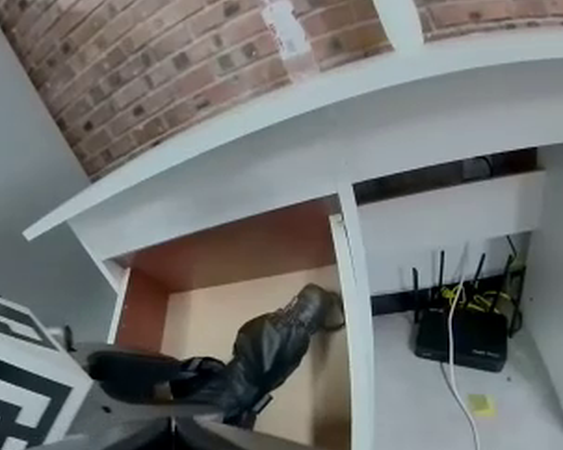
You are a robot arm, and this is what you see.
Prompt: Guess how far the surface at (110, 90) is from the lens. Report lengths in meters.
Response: Approx. 0.681 m.

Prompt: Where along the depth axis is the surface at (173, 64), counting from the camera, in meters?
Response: Approx. 0.665 m.

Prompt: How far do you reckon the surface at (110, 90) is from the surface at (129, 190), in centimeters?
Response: Approx. 63.7 cm.

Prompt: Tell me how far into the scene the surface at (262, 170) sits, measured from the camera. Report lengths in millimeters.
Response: Approx. 245 mm.

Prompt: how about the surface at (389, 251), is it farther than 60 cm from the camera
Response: Yes.

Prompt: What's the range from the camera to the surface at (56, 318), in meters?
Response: Approx. 0.486 m.

